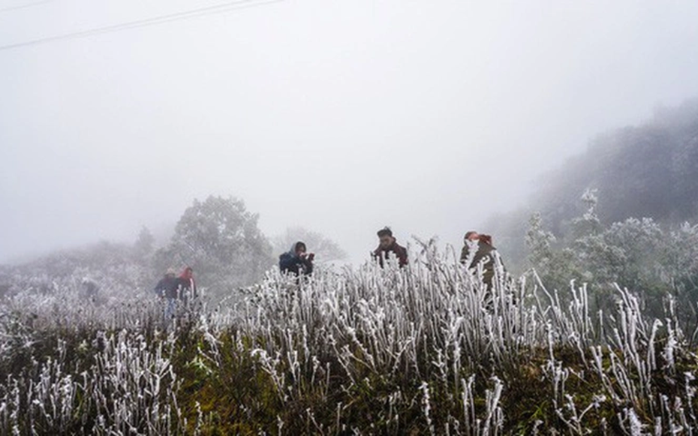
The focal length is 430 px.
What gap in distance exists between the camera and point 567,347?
2.22 meters

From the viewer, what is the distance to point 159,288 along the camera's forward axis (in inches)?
449

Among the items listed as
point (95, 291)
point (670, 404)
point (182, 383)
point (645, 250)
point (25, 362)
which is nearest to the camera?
point (670, 404)

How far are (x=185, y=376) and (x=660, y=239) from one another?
21122 mm

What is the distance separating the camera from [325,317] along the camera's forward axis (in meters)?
2.84

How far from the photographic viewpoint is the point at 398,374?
216 cm

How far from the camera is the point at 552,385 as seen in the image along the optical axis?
68.0 inches

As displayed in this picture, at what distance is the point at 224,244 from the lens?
25156 mm

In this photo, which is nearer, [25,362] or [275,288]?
[275,288]

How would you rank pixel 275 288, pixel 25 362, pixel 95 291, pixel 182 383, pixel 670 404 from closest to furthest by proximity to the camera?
1. pixel 670 404
2. pixel 182 383
3. pixel 275 288
4. pixel 25 362
5. pixel 95 291

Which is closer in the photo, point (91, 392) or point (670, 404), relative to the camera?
point (670, 404)

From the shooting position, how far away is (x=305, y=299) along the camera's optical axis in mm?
3066

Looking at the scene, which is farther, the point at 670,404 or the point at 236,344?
the point at 236,344

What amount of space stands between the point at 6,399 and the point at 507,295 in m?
3.09

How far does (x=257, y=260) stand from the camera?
83.1 ft

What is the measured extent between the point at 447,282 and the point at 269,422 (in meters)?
1.27

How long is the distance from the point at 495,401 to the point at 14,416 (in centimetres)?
236

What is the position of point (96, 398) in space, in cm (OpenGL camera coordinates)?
(-131, -94, -221)

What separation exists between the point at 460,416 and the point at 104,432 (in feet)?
5.79

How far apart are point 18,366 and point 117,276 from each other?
26227 millimetres

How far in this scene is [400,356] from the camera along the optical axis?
6.75 ft

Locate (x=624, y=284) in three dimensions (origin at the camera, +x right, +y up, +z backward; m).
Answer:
(9.38, -2.25, -14.52)

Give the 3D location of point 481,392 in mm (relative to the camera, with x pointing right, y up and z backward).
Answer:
(617, -811, -1988)
